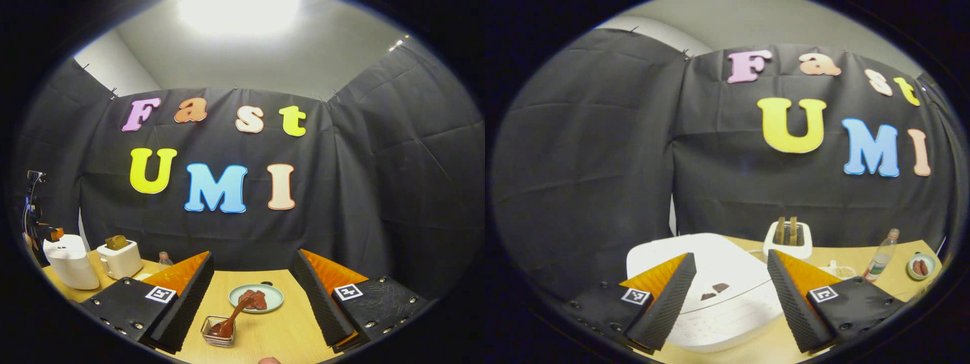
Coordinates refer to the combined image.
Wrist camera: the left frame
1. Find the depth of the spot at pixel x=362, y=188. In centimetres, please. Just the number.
74.3
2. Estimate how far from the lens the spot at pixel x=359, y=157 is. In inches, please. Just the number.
31.3
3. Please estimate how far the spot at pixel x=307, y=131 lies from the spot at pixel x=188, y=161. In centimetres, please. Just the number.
84.9
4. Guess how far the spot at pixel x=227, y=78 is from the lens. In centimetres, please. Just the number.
209.5
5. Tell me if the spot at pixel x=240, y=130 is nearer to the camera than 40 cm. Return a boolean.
false
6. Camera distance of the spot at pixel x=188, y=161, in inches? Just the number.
37.4
